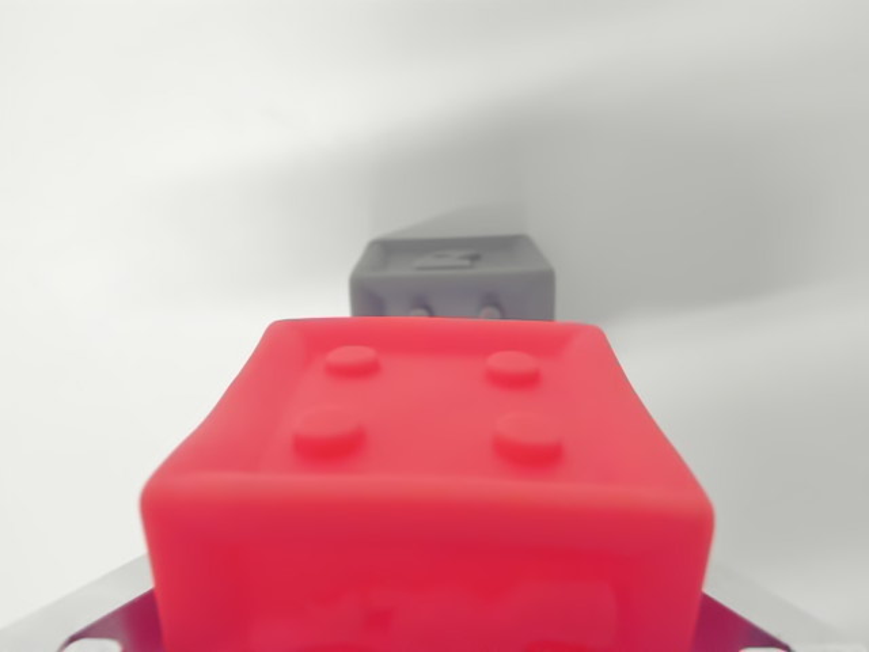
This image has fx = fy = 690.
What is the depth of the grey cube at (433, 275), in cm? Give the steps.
Physical span: about 5.4 cm
Opposite edges: (352, 273), (554, 278)
Apparent span = sqrt((554 - 352)^2 + (278 - 273)^2) = 202 px
Depth = focal length * physical span / apparent span = 690 * 5.4 / 202 = 18.4 cm
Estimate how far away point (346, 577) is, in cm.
6.9
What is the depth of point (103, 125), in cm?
22.1
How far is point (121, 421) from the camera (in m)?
0.252
